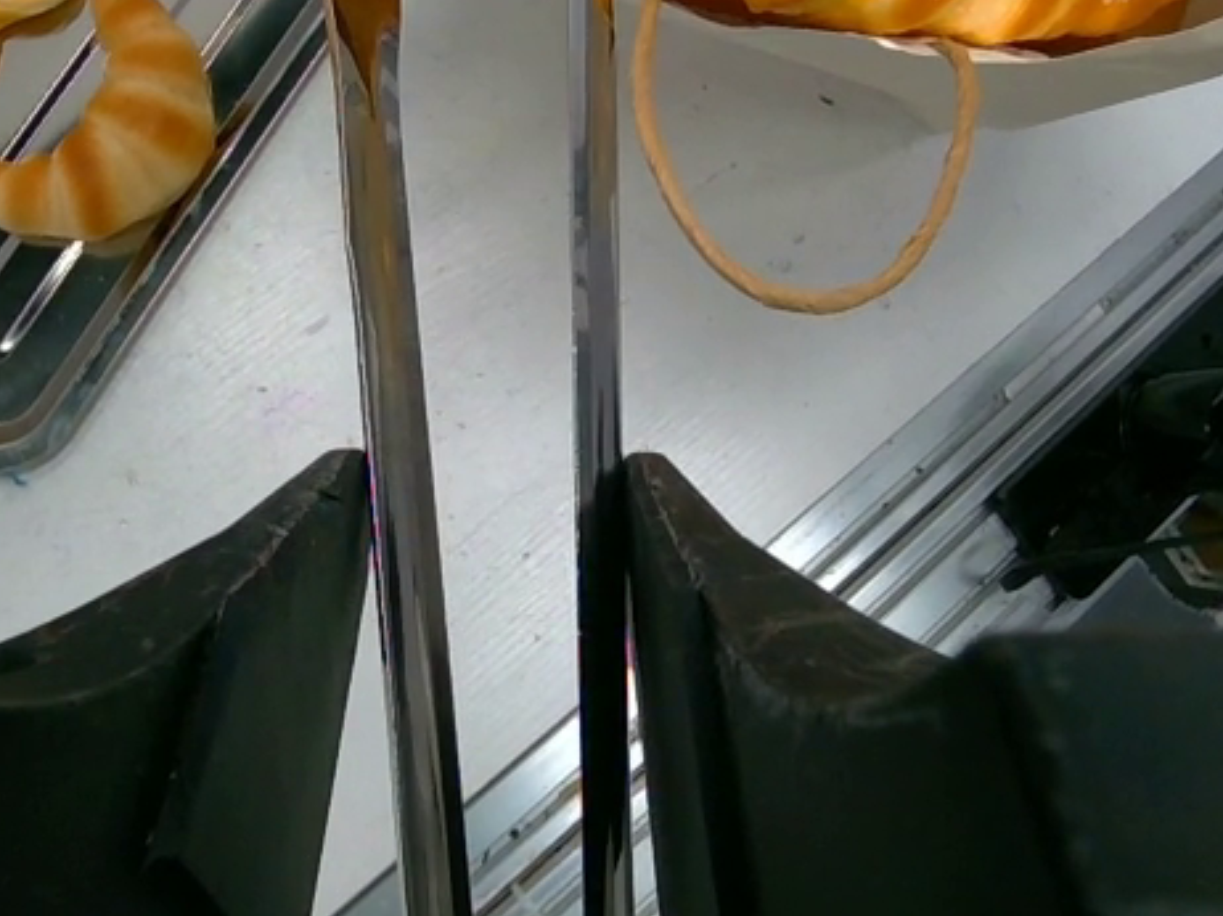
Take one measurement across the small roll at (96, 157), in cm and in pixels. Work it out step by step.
Physical span ≈ 10.7 cm
Edges: (42, 240), (183, 29)
Apparent span = √((183 - 42)² + (240 - 29)²) = 254 px
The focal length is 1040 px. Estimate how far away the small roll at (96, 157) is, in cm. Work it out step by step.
Distance = focal length × physical span / apparent span = 1040 × 10.7 / 254 = 43.8 cm
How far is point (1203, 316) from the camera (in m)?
0.548
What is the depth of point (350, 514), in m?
0.141
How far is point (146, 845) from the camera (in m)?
0.072
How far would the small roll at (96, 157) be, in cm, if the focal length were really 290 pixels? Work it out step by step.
Distance = focal length × physical span / apparent span = 290 × 10.7 / 254 = 12.2 cm
